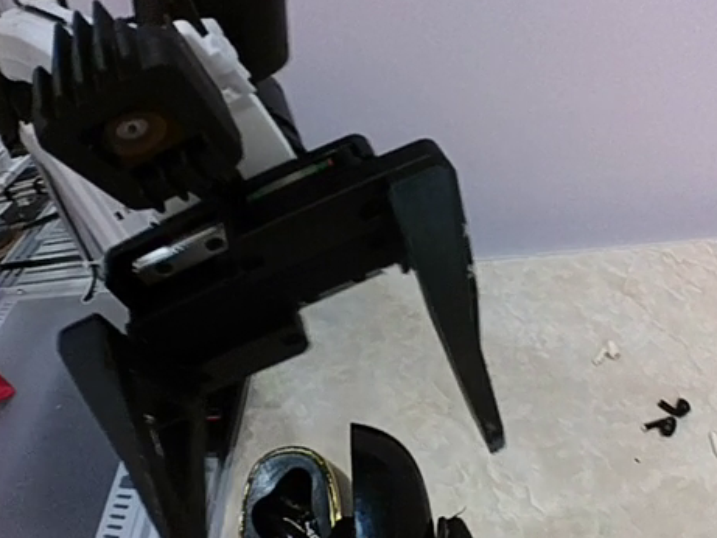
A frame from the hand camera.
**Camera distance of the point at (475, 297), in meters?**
0.143 m

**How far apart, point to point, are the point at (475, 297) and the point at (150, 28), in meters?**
0.105 m

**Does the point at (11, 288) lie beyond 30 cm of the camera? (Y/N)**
Y

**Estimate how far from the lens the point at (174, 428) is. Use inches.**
6.9 in

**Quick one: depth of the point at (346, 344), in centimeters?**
56.2 cm

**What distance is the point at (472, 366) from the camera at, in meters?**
0.132 m

